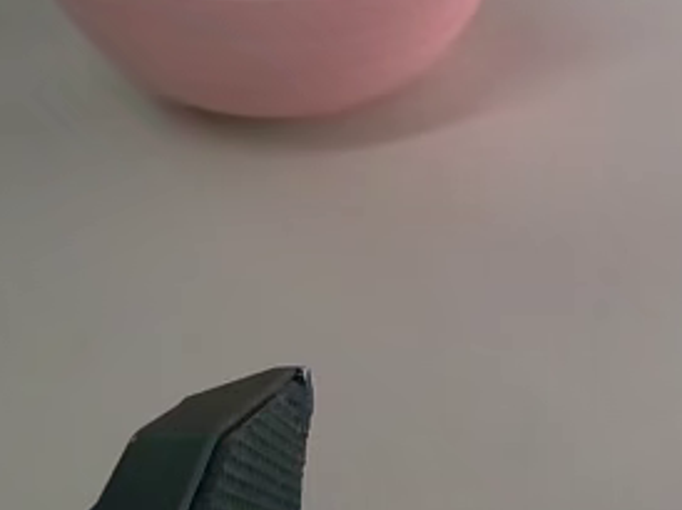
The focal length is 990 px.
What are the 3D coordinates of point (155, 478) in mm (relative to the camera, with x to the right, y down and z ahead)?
(-13, 17, 75)

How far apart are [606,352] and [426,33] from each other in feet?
0.325

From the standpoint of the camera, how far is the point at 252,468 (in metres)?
0.083

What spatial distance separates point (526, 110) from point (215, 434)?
0.222 m

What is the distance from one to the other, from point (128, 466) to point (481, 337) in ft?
0.500

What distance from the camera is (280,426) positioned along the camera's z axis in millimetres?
93

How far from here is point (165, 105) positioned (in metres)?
0.287

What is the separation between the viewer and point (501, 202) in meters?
0.255

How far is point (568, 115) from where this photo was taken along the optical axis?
28.3 cm

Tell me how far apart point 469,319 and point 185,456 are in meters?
0.154

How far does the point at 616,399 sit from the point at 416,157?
0.093 metres

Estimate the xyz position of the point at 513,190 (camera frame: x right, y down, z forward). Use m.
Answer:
(0.046, -0.017, 0.259)

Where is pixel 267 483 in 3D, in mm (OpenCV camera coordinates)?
(-6, 20, 87)

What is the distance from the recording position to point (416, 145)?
27.3cm

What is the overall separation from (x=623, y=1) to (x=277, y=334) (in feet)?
0.624

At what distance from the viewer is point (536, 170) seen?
0.264m

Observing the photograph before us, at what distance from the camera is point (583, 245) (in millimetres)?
243

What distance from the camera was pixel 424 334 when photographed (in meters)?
0.222
